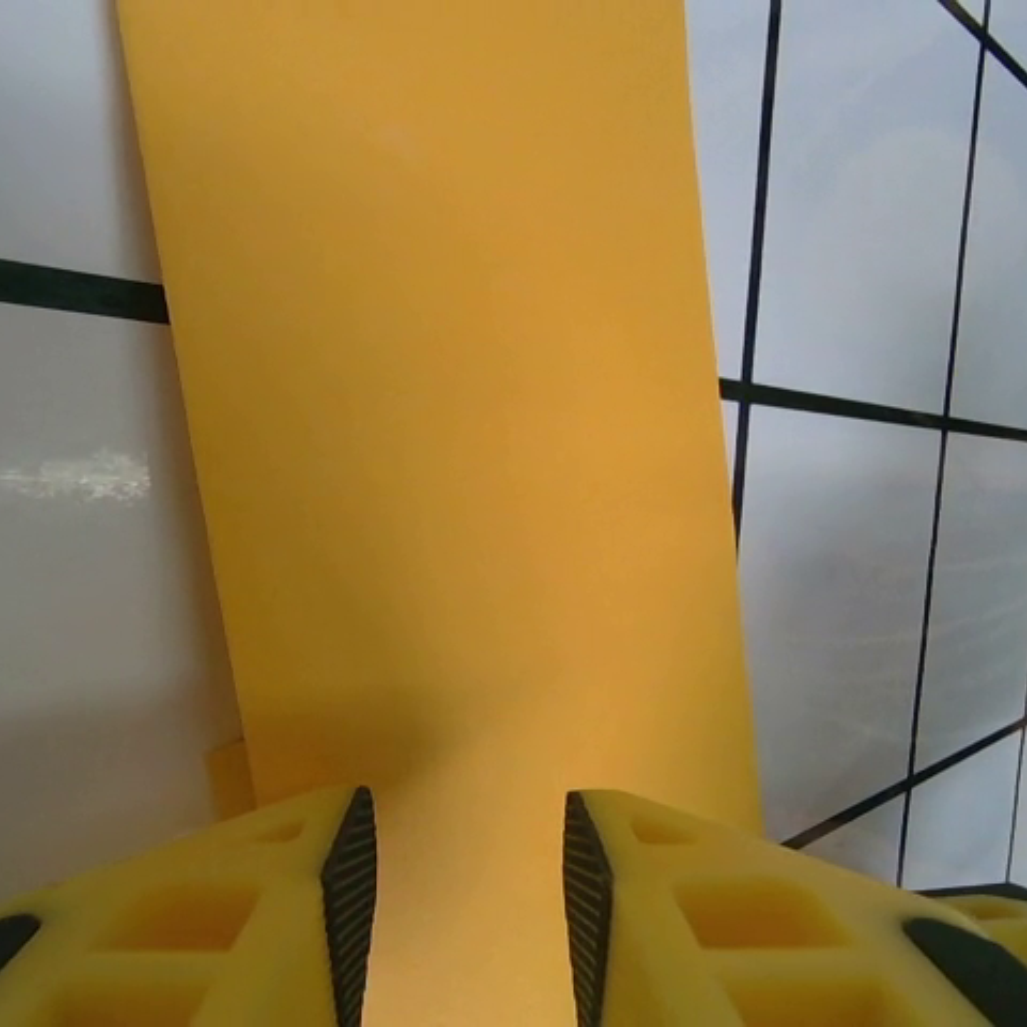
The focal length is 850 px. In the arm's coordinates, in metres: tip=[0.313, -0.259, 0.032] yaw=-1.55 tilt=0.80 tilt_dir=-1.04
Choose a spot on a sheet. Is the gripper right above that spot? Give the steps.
Sheet: pixel (441, 428)
Going straight down, the gripper lands at: (366, 773)
Gap right in the image ≈ 0.014 m
Gap up in the image ≈ 0.045 m
Image right, in the arm's axes = (cos(yaw), sin(yaw)) = (cos(-1.55), sin(-1.55)) = (0.021, -1.000)
Image up, in the arm's axes = (-sin(yaw), cos(yaw)) = (1.000, 0.021)
Move = gap right * image right + gap up * image up = 0.014 * (0.021, -1.000) + 0.045 * (1.000, 0.021) = (0.045, -0.013) m
Goal = tip + move = (0.313, -0.259) + (0.045, -0.013) = (0.358, -0.272) m
Distance to move = sqrt(0.045^2 + (-0.013)^2) = 0.047 m
Lined up (within 0.02 m)? 0.047 >= 0.02, so no
